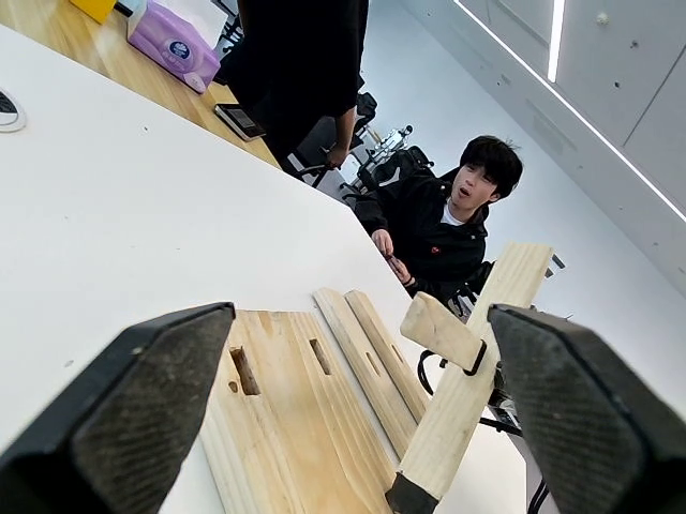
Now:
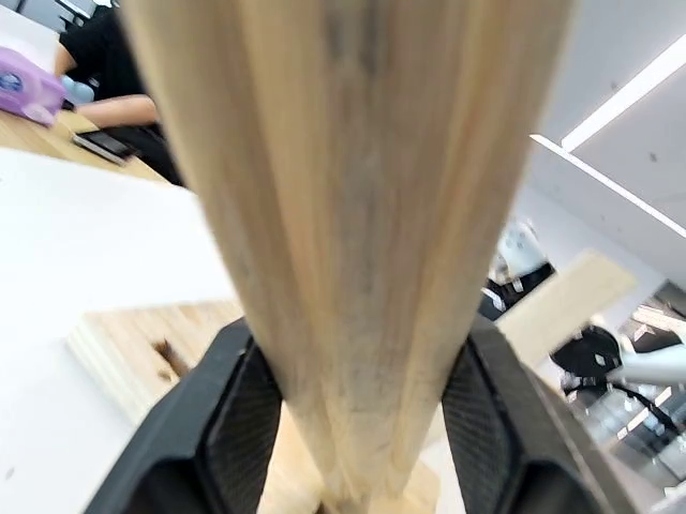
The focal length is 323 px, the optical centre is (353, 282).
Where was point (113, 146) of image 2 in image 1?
[244, 122]
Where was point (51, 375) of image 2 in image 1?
[132, 293]
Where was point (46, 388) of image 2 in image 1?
[125, 301]
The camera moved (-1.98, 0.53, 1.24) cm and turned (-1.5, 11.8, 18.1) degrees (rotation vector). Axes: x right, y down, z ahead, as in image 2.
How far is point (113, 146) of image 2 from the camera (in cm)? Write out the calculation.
Same point in image 1: (244, 122)
Lens distortion: small
With the camera's turn undone = (244, 122) rotated by (1.5, -11.8, -18.1) degrees = (108, 151)
Shift in x = 108 − 113 = -5 px, too small to triangulate
Estimated depth ≈ 56.2 cm
